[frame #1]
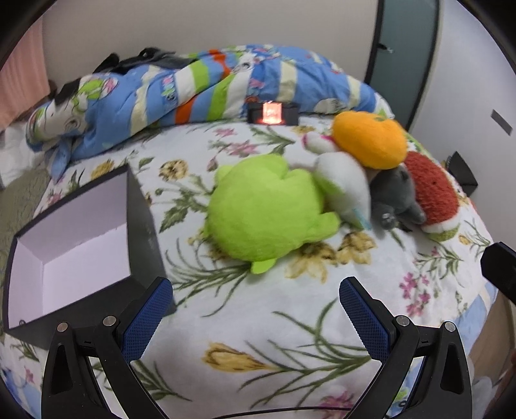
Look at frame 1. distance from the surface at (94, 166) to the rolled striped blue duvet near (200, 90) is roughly 15.8 inches
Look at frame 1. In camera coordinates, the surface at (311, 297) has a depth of 10.0 inches.
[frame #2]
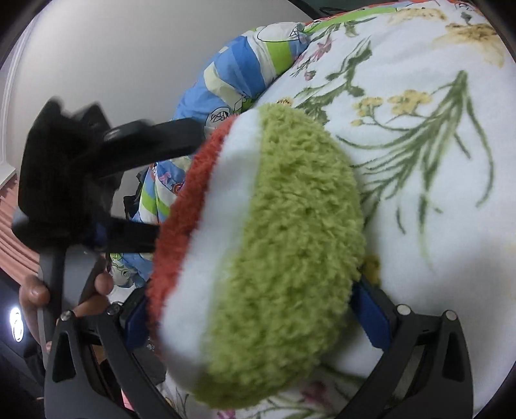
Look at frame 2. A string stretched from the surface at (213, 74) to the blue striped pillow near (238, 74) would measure 2.5 inches.
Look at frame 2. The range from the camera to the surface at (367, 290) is 3.2 inches.
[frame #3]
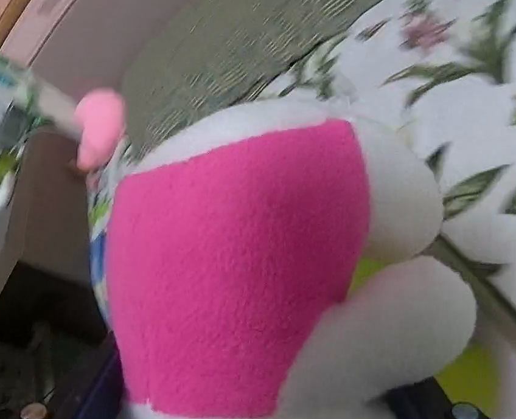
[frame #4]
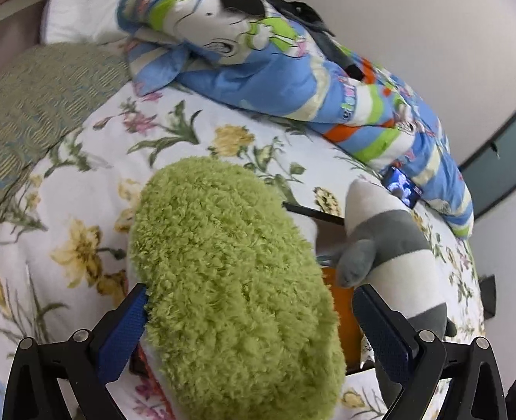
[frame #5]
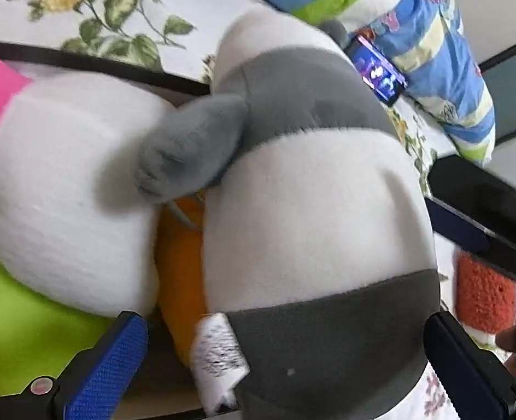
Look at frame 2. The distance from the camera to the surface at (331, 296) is 3.1 inches.
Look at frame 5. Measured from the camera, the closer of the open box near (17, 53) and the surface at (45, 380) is the surface at (45, 380).
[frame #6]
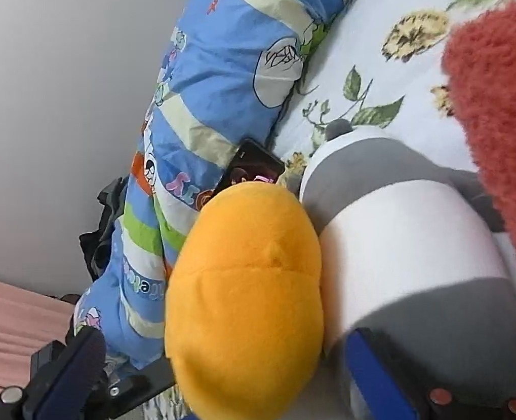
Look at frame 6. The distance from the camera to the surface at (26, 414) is 2.0 inches.
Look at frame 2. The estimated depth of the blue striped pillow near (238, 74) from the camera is 15.2 inches.
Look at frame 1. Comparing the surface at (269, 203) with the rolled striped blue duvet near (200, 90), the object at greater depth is the rolled striped blue duvet near (200, 90).
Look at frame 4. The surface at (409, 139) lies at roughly 22.6 inches from the camera.
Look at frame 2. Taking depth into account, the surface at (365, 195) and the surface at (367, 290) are 2.7 inches apart.
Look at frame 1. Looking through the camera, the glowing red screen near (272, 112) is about 21.5 inches away.
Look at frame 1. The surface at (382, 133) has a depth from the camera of 9.6 inches.
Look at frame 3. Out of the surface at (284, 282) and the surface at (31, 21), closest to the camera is the surface at (284, 282).
